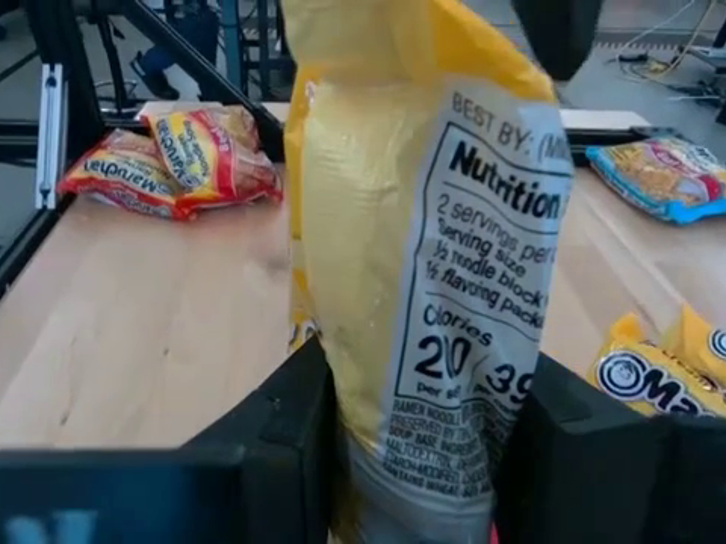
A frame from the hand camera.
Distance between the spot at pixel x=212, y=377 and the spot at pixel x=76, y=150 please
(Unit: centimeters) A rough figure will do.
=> 35 cm
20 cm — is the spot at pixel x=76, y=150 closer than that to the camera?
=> no
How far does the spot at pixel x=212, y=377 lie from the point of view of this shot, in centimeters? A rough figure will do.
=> 33 cm
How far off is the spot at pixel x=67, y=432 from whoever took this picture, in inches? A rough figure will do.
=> 11 in
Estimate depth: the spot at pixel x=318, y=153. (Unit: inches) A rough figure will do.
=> 3 in
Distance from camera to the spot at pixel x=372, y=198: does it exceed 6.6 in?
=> no
